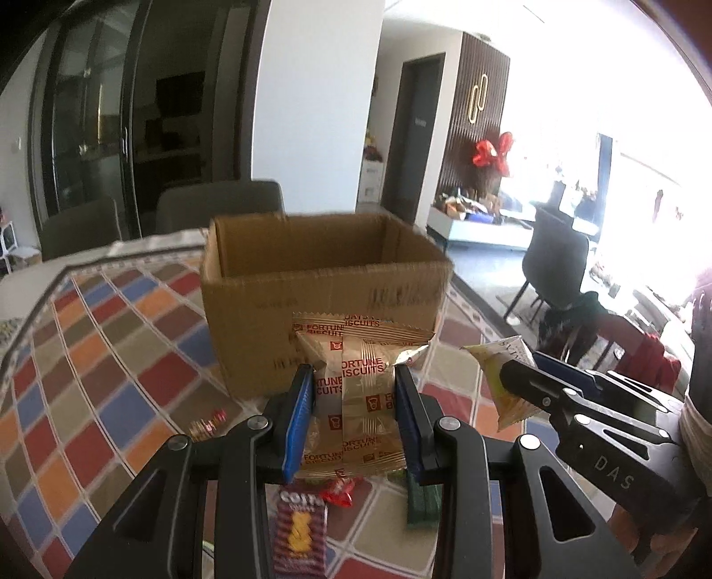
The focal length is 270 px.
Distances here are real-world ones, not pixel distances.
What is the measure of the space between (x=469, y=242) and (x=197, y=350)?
259.6 cm

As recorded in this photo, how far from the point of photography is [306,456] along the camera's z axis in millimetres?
111

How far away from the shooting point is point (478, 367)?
13.93 inches

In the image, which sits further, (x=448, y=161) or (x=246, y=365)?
(x=448, y=161)

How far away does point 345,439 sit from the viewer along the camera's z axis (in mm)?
110

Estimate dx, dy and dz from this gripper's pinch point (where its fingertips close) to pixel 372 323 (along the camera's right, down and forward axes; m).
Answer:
(0.010, -0.025, 0.001)

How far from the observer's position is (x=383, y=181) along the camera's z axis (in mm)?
3467

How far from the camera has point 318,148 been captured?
127.0 cm

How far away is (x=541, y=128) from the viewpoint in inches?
86.24

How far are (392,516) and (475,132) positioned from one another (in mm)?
2949

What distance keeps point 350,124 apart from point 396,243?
1.24 m

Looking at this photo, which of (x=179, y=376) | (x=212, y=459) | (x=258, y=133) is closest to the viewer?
(x=212, y=459)

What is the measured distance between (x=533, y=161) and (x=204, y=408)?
3.68 m

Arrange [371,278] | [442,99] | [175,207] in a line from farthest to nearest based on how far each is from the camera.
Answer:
1. [442,99]
2. [175,207]
3. [371,278]

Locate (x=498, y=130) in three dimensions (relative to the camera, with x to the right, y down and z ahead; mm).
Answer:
(1534, -1811, 2157)

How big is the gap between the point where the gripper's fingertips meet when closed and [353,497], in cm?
15.7

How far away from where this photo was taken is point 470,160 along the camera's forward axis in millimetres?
2320

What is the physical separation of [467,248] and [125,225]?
9.980 ft

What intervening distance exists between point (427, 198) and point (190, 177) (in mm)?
2714

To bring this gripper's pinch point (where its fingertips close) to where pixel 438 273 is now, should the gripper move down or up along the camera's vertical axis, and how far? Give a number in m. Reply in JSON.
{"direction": "up", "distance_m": 0.063}

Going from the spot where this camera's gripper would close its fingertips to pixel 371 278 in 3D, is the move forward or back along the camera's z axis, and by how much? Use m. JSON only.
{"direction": "forward", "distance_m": 0.094}

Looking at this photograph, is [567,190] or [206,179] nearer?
[206,179]

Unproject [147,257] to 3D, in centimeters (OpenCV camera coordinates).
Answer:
(-46.8, -10.4, 49.1)

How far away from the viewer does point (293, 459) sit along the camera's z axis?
0.07 meters

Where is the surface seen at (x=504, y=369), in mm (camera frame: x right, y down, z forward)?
(90, 40, 142)

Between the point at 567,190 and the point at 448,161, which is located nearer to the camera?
the point at 448,161

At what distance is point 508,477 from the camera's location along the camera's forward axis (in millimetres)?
62
